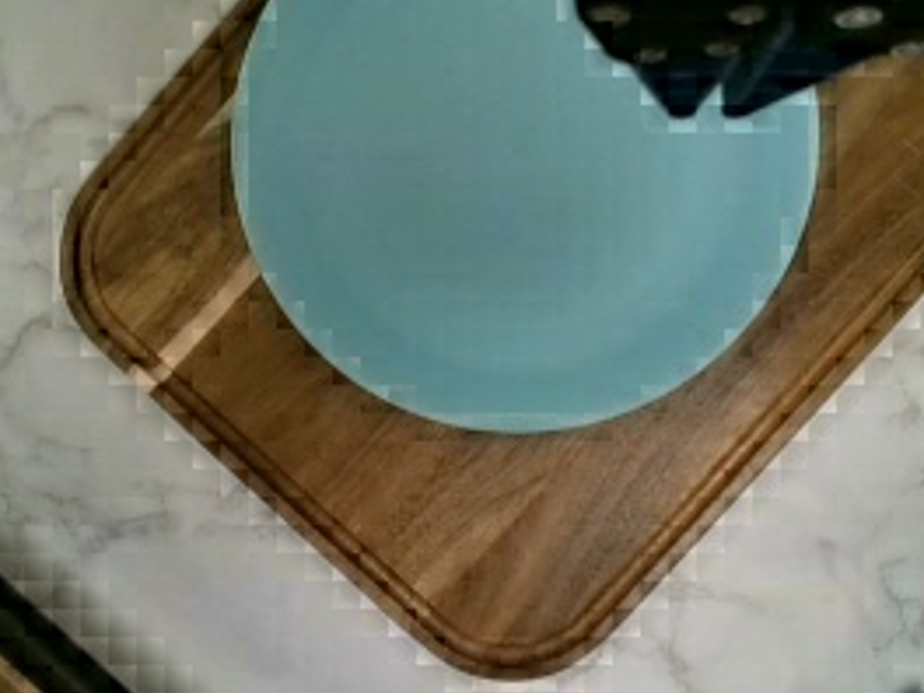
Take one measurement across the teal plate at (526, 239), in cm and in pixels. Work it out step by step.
True size ≈ 24.2 cm
Opposite edges: (242, 88), (749, 316)
Apparent size = √((749 - 242)² + (316 - 88)²) = 556 px
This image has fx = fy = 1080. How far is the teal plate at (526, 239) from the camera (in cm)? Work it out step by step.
Depth = focal length × true size / apparent size = 1080 × 24.2 / 556 = 47.0 cm
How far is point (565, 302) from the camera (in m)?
0.475
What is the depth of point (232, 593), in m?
0.496
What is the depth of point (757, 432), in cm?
47.1
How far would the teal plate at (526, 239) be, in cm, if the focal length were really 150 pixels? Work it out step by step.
Depth = focal length × true size / apparent size = 150 × 24.2 / 556 = 6.5 cm
